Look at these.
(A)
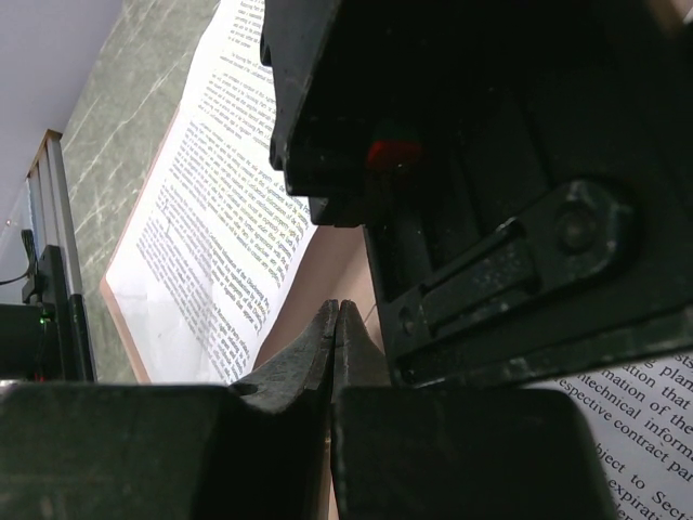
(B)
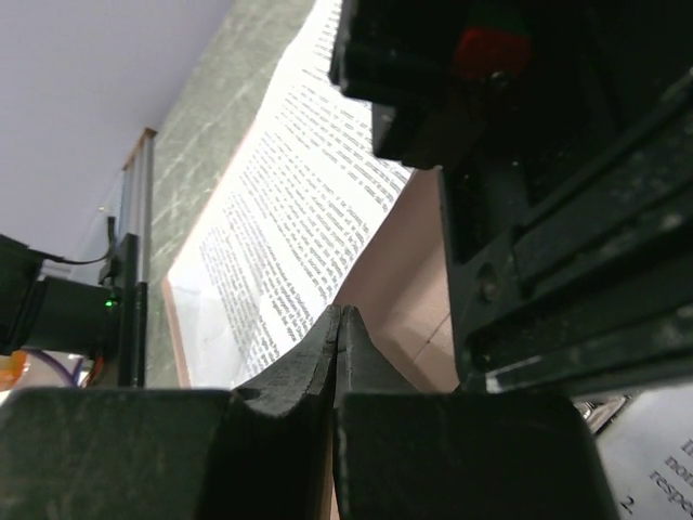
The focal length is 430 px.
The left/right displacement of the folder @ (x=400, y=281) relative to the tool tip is 0.022 m right.
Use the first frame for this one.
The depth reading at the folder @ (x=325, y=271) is 0.181 m.
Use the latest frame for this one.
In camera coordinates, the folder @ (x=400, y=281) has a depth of 0.154 m.
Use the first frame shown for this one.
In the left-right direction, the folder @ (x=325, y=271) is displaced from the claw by 0.008 m left.
